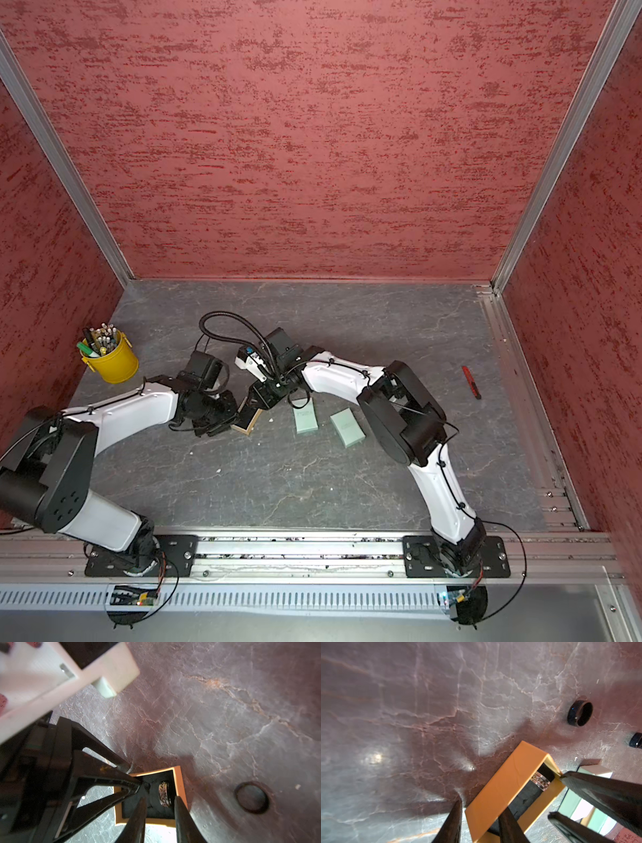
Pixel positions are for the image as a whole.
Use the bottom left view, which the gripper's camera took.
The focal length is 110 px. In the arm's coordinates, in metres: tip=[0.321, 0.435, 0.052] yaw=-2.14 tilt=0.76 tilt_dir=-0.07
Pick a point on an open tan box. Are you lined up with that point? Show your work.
Open tan box: at (180, 781)
Where the gripper would land if it went straight down: (164, 800)
Error right in the picture ≈ 0.014 m
Error up in the picture ≈ 0.016 m
Picture right, in the arm's axes = (cos(yaw), sin(yaw)) = (cos(-2.14), sin(-2.14)) = (-0.539, -0.842)
Picture up, in the arm's axes = (-sin(yaw), cos(yaw)) = (0.842, -0.539)
Move = error right × picture right + error up × picture up = 0.014 × (-0.539, -0.842) + 0.016 × (0.842, -0.539) = (0.006, -0.020) m
New position = tip + move = (0.321, 0.435) + (0.006, -0.020) = (0.327, 0.415) m
Length of the move = √(0.006² + (-0.020)²) = 0.021 m
Lined up (within 0.02 m)? 0.021 ≥ 0.02, so no
